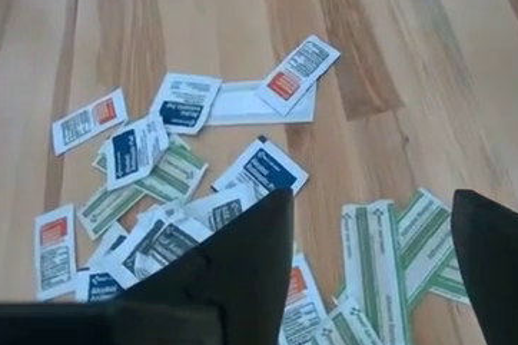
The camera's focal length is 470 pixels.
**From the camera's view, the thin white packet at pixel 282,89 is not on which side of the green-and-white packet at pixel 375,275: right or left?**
right

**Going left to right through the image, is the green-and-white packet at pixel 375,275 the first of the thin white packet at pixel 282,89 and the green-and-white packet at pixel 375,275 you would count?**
no

